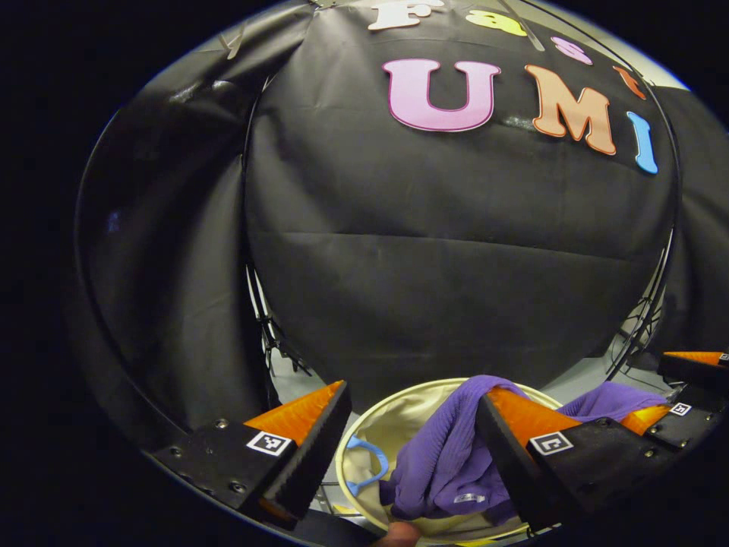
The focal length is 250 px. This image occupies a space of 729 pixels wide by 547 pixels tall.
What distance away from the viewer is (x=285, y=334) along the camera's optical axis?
26.34 inches

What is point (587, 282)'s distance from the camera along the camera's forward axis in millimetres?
450

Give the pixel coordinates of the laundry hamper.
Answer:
[362, 425]

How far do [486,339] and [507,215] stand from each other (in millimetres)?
389

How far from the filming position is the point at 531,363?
0.572 m

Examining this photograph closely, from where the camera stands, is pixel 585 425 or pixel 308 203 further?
pixel 308 203

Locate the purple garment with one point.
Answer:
[442, 455]

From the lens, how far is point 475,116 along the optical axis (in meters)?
0.392

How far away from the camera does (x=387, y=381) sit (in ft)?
2.242

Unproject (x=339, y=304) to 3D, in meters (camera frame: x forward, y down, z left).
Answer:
(0.596, 0.085, 0.064)

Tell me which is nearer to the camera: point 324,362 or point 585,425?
point 585,425

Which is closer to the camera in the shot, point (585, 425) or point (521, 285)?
point (585, 425)

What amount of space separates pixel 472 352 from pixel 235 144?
2.923ft

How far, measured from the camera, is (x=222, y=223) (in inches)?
18.54

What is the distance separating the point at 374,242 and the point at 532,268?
396mm

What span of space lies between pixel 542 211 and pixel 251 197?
0.701 metres

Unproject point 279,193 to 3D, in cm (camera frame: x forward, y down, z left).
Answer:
(51.3, -20.7, 20.3)

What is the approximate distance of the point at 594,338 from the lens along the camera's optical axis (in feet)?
1.646

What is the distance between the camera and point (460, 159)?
1.439ft
